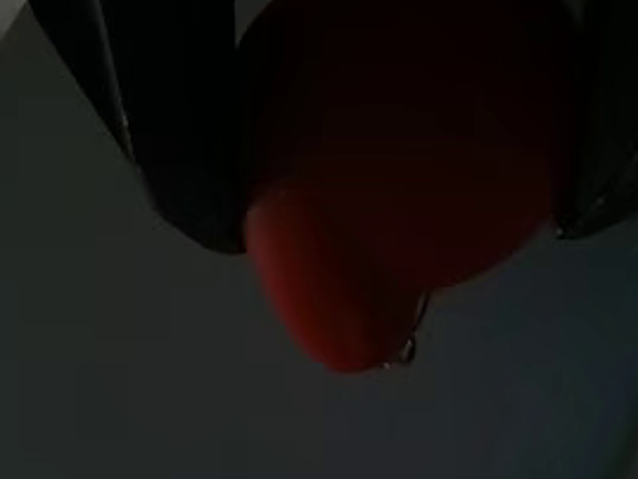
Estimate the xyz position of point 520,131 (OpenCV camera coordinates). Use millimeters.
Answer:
(19, -10, 89)

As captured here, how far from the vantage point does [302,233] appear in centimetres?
9.2

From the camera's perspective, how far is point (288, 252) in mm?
93

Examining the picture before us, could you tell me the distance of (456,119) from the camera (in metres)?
0.09

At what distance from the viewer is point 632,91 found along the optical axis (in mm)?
82

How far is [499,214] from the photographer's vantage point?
0.10 metres

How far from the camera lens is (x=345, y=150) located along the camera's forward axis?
9.0 centimetres

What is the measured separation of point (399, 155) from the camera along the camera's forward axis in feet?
0.29

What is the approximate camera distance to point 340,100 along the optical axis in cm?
9.0

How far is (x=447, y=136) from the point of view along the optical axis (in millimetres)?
88
